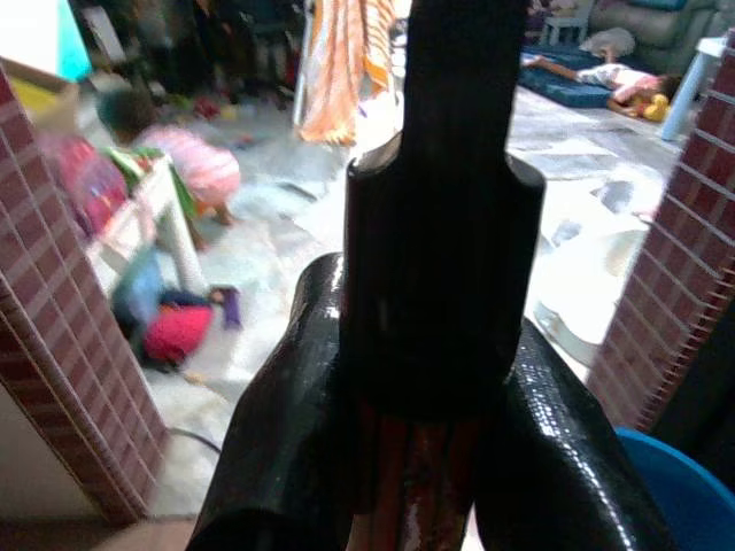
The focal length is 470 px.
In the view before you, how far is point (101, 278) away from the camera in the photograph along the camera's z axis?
820 millimetres

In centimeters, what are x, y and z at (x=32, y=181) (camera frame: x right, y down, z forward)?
(-41.9, -11.4, 58.0)

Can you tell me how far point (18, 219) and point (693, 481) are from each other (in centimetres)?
93.3

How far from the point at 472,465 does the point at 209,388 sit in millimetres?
1095

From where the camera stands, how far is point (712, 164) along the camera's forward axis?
2.044 ft

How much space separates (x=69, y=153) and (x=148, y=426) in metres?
0.52

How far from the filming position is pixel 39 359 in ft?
1.93

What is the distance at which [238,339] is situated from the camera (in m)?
1.19

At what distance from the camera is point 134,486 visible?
808 mm

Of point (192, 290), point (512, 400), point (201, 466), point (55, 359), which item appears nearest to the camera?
point (512, 400)

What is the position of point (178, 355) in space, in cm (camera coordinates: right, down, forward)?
(-44.9, 19.3, 110.0)

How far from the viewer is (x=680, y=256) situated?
68.9 centimetres

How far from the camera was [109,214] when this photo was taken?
87.1 cm

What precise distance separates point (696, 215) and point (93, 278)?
892mm

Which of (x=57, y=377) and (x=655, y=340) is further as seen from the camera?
(x=655, y=340)

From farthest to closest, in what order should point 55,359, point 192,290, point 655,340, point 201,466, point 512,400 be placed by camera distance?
point 192,290 > point 201,466 > point 655,340 > point 55,359 > point 512,400

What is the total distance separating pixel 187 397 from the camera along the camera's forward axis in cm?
104.5

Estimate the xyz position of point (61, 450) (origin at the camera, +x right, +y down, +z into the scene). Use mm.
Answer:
(-466, 269, 706)

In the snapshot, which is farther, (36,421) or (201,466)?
(201,466)

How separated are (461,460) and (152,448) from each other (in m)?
0.97

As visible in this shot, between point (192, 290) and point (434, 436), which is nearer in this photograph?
point (434, 436)

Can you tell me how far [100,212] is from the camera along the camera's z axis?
2.780 feet

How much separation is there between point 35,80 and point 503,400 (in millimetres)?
1249
